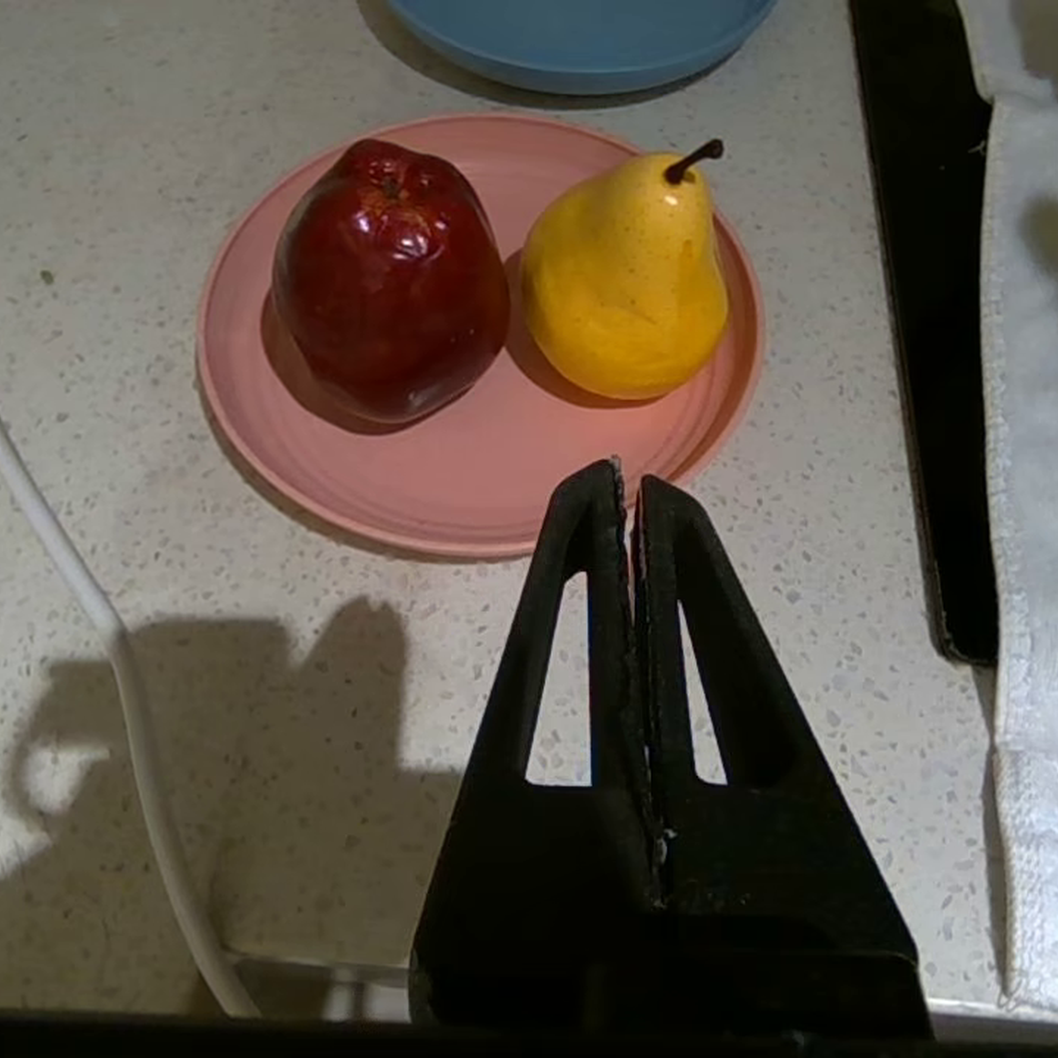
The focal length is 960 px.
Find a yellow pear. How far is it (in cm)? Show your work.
Position in the image: (622, 281)
Opposite edges: (620, 165), (629, 399)
Size in pixels = √((629 - 620)² + (399 - 165)²) = 234 px
Real size ≈ 7.5 cm
Depth = focal length · real size / size in pixels = 960 · 7.5 / 234 = 30.8 cm
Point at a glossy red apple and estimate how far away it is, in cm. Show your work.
Position in the image: (387, 262)
Opposite edges: (328, 171), (459, 395)
Size in pixels = √((459 - 328)² + (395 - 171)²) = 259 px
Real size ≈ 7.7 cm
Depth = focal length · real size / size in pixels = 960 · 7.7 / 259 = 28.5 cm
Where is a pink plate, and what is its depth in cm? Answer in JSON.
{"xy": [434, 487], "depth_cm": 32.3}
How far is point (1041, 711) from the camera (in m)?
0.29
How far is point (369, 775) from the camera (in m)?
0.28
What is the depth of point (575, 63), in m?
0.43
